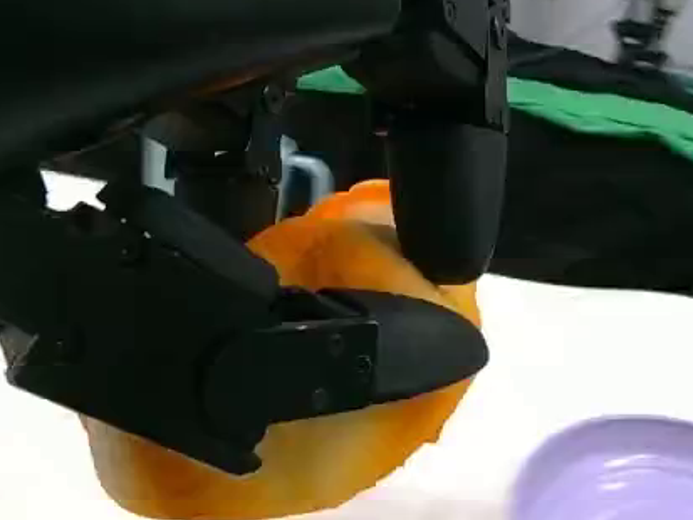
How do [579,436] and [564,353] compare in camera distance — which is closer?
[579,436]

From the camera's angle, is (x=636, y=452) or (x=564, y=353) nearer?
(x=636, y=452)

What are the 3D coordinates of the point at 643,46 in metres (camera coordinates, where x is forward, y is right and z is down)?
(1.133, 0.541, -0.391)

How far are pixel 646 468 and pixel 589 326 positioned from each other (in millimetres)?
185

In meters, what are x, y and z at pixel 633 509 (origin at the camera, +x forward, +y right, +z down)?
(0.275, 0.121, 0.105)

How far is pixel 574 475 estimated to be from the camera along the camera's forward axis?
0.279 metres

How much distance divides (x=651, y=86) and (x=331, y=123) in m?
0.637

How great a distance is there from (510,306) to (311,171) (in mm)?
183

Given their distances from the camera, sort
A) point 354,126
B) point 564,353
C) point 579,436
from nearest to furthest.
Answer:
point 579,436, point 564,353, point 354,126

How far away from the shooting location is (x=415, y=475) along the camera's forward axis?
29.5 centimetres

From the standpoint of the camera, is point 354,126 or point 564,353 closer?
point 564,353

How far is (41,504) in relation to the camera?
0.825 ft

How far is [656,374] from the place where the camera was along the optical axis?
0.419 m

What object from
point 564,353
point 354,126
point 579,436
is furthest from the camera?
point 354,126

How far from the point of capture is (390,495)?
28.3 centimetres

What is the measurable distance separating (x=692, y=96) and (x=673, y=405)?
0.824 m

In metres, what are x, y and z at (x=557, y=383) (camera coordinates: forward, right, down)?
(0.388, 0.125, 0.073)

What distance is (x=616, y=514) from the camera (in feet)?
0.892

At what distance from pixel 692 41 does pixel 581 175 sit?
1377mm

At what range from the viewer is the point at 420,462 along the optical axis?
0.996 ft

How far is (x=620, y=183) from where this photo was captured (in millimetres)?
731

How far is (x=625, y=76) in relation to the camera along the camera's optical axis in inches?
42.14

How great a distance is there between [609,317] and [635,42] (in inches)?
33.45
